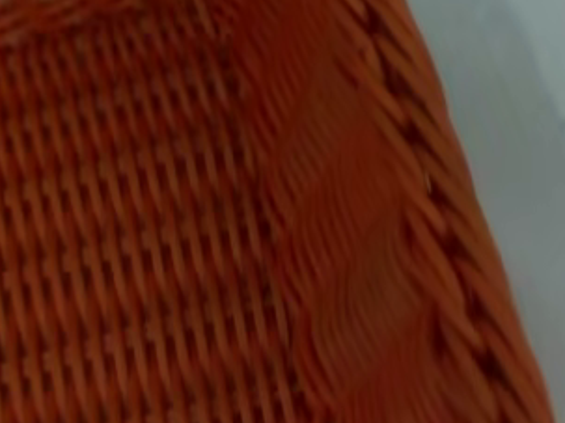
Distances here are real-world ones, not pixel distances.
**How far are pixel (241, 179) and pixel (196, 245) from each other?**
2.5 centimetres

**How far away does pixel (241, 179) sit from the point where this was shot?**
35.9 centimetres

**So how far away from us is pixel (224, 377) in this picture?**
33.6 centimetres

